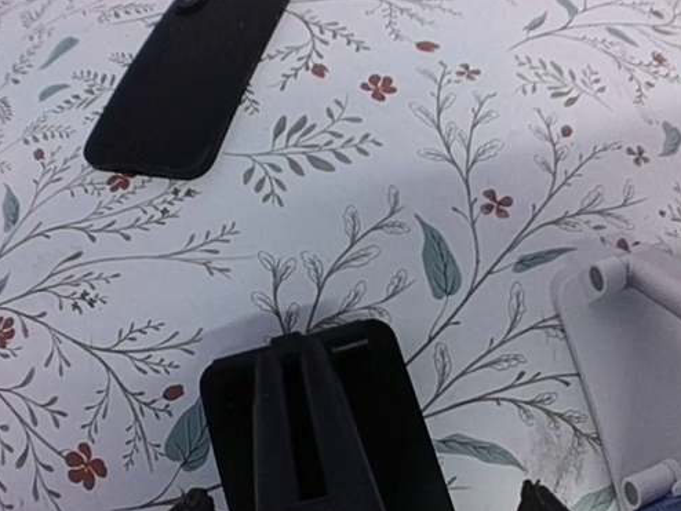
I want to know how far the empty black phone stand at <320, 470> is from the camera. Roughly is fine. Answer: 9 centimeters.
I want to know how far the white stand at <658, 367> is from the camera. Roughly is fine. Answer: 15 centimeters.
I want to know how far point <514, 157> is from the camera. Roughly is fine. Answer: 19 centimeters.
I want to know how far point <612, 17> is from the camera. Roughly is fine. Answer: 23 centimeters.
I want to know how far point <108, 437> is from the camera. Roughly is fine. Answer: 16 centimeters.
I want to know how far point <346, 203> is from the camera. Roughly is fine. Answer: 19 centimeters.
